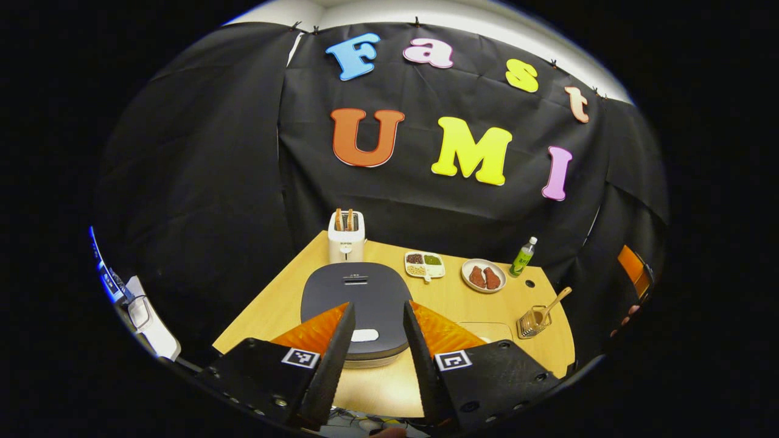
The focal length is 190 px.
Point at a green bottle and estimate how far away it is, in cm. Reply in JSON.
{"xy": [526, 253], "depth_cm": 58.3}
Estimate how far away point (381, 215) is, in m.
0.855
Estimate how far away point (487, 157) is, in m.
0.699
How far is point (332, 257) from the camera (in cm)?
57.9
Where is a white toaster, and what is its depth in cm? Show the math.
Position in the image: (347, 241)
Endpoints: (328, 236), (365, 235)
Apparent size = √((365 − 328)² + (236 − 235)²) = 37 px
Actual size ≈ 11.2 cm
Depth = focal length × actual size / apparent size = 190 × 11.2 / 37 = 57.5 cm
